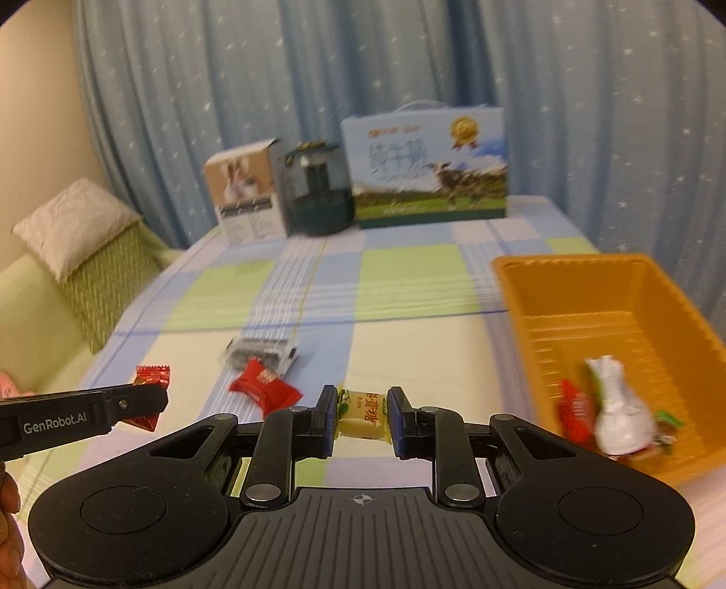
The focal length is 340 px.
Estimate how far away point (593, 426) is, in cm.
18.4
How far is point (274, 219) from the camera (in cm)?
60.7
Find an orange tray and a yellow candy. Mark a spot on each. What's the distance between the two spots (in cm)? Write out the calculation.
Orange tray: pixel (604, 290), depth ≈ 31.9 cm
Yellow candy: pixel (363, 413), depth ≈ 12.9 cm
Gap across the image ≈ 28.6 cm
Depth gap = 31.9 - 12.9 = 19.0 cm
Straight-line distance = √(gap across the image² + depth gap²) = √(28.6² + 19.0²) = 34.3 cm
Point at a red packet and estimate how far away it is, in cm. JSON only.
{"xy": [574, 410], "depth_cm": 19.1}
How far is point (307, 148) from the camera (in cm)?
53.3
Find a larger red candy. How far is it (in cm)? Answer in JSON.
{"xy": [263, 390], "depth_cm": 29.7}
